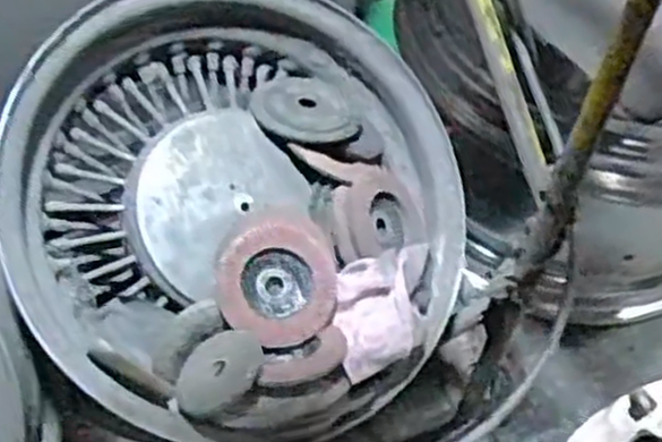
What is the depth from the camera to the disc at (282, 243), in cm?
69.6
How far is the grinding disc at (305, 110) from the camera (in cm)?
74.8
